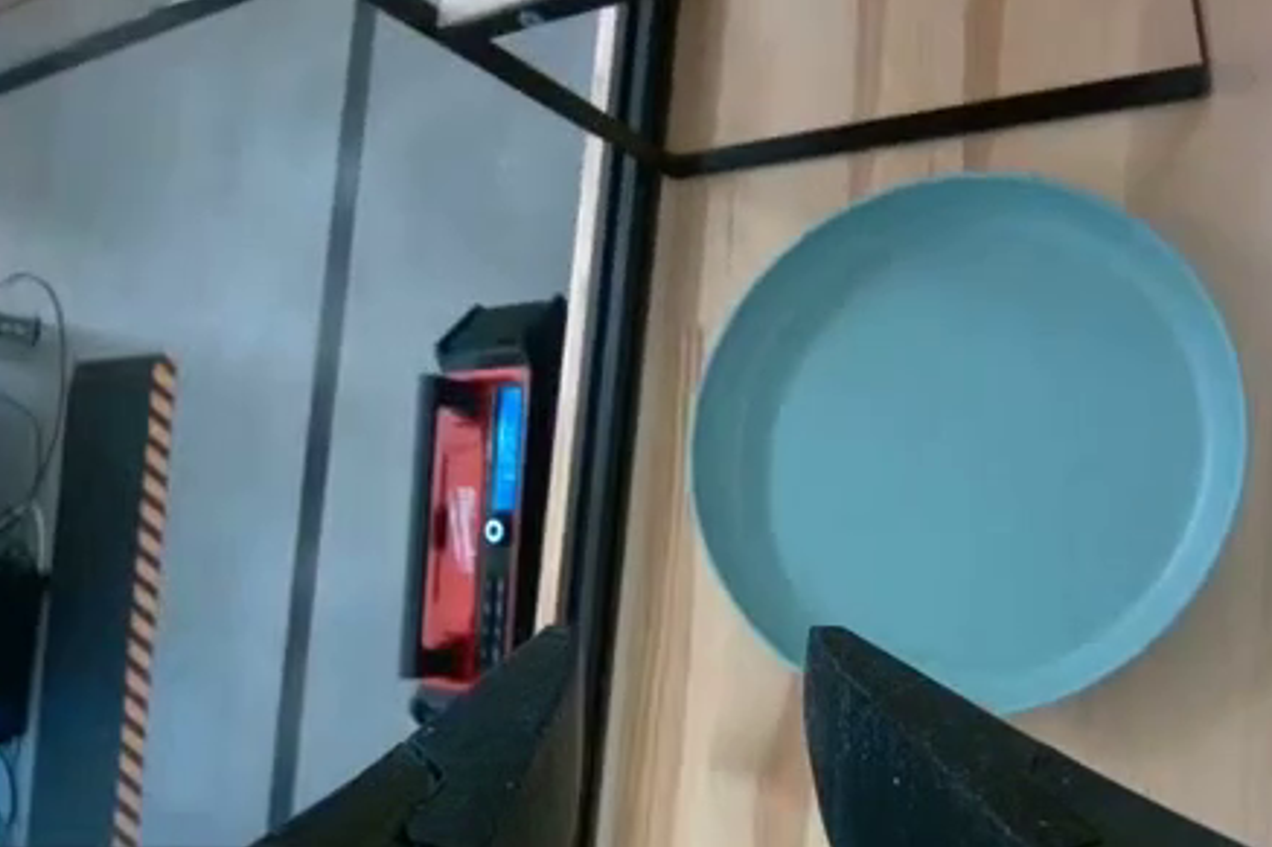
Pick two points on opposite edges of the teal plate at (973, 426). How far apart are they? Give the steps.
Real size ≈ 18.3 cm
Opposite edges: (708, 370), (1237, 498)
Size in the image = √((1237 − 708)² + (498 − 370)²) = 544 px
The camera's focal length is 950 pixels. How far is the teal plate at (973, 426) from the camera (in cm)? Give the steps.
Depth = focal length × real size / size in the image = 950 × 18.3 / 544 = 32.0 cm
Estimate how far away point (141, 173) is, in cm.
240.7
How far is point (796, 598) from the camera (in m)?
0.362
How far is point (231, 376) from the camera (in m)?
2.111
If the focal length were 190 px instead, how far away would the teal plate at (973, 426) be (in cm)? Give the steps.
Depth = focal length × real size / size in the image = 190 × 18.3 / 544 = 6.4 cm
